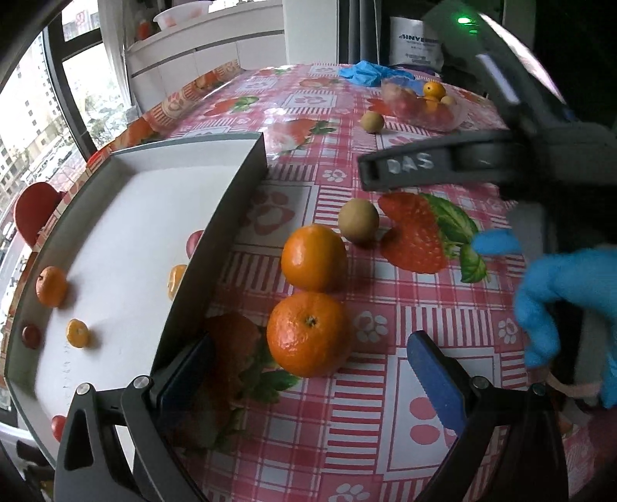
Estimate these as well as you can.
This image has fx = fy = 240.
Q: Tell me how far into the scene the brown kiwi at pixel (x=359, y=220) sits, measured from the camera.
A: ~5.4 in
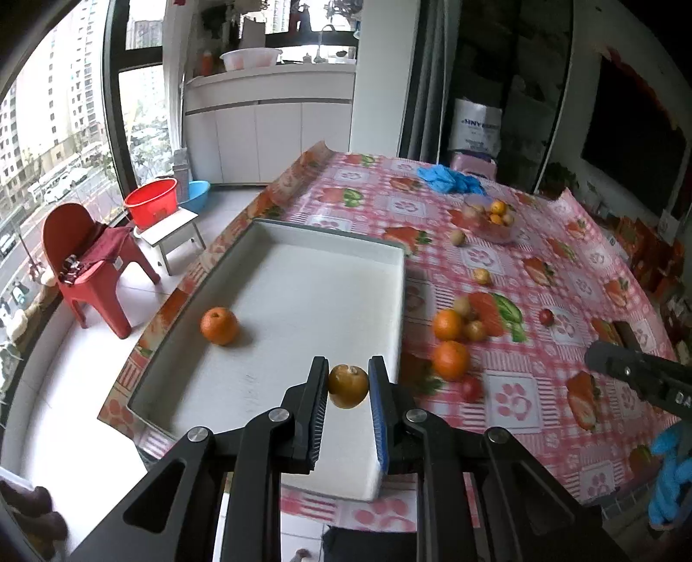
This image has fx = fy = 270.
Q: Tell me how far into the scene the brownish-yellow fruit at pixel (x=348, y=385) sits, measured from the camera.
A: ~4.4 in
